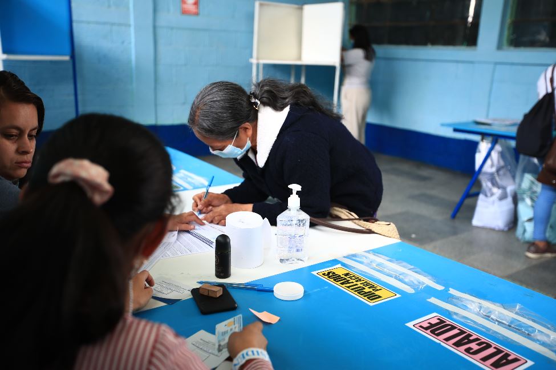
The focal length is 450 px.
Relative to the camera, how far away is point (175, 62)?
4.84m

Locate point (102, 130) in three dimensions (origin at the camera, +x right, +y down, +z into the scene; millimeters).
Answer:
(-222, -69, 569)

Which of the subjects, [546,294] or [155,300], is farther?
[546,294]

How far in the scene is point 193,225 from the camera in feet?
4.76

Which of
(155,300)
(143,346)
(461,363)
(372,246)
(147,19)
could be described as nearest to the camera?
(143,346)

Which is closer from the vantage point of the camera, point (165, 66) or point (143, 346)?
point (143, 346)

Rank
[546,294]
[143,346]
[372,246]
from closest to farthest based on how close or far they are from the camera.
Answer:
[143,346] → [372,246] → [546,294]

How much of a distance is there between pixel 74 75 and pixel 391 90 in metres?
3.60

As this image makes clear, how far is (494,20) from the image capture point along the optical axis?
14.5 ft

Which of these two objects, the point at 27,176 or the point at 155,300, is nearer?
the point at 155,300

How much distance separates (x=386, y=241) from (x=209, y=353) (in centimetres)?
72

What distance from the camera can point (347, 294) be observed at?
3.36 feet

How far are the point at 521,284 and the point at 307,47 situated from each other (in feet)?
11.8

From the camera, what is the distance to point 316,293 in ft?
3.37

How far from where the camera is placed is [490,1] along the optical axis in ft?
14.6

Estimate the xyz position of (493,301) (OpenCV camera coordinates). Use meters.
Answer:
(0.48, 0.26, 1.01)

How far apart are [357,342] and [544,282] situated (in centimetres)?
206

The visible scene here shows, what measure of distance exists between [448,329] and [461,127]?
2648 mm

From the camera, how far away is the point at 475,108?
475 cm

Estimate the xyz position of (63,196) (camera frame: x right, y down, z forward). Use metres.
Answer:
(-0.24, 0.01, 0.50)

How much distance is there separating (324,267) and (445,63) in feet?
14.6

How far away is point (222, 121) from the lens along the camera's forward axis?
4.93 ft

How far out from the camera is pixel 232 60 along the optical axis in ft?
17.2
